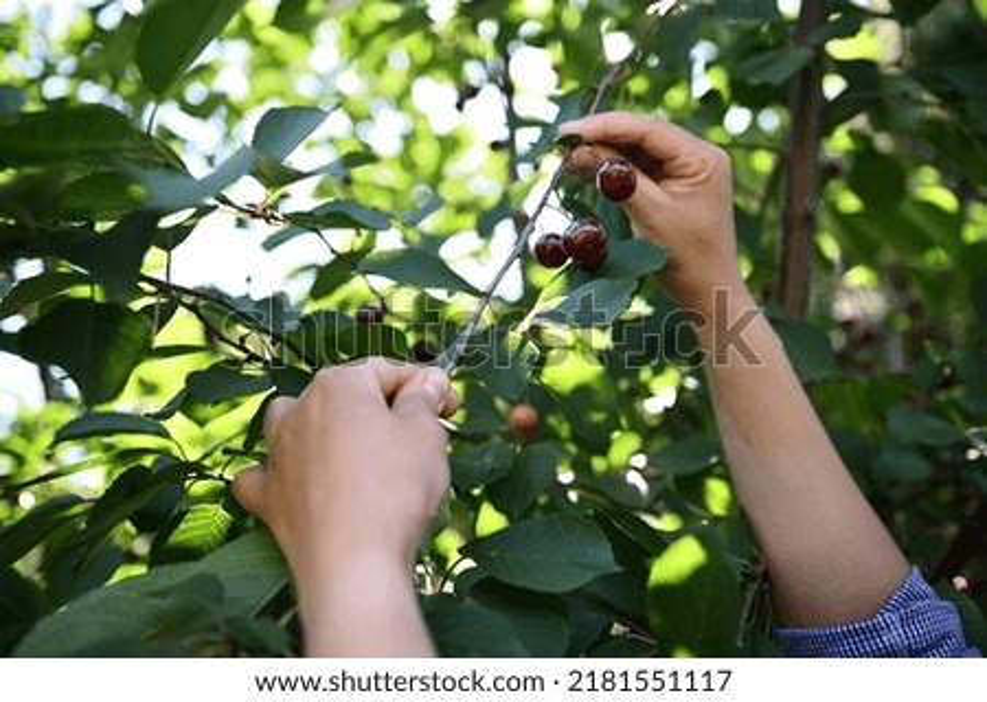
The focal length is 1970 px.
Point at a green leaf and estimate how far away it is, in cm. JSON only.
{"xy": [154, 604], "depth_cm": 91.0}
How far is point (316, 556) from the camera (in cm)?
96.1
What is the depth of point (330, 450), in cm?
99.5
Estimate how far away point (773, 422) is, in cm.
127.1
